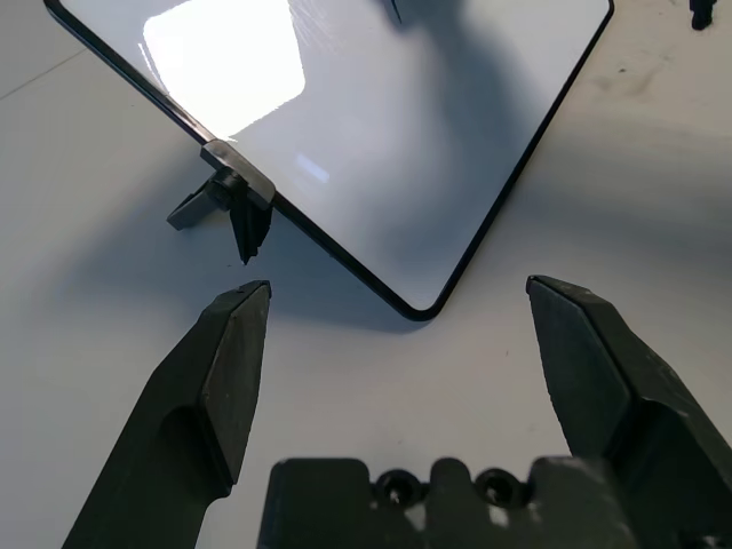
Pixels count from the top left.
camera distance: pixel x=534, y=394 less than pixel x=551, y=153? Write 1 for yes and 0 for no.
1

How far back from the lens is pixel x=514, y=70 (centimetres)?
12.2

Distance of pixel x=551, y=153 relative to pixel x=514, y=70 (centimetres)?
2.5

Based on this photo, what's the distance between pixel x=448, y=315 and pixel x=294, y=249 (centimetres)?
4.3

